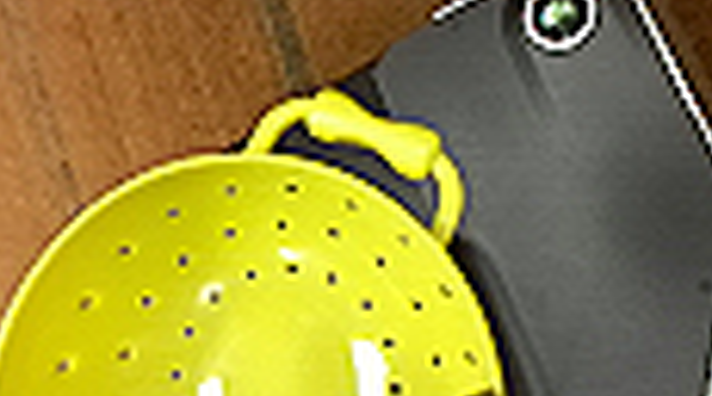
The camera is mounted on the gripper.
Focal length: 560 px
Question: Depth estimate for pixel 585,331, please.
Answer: Roughly 426 millimeters.

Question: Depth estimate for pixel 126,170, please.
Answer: Roughly 1106 millimeters.

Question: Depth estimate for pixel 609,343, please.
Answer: Roughly 417 millimeters.

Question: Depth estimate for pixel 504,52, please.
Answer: Roughly 439 millimeters.

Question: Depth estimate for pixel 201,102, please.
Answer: Roughly 978 millimeters.

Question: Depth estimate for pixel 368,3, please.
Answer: Roughly 790 millimeters.

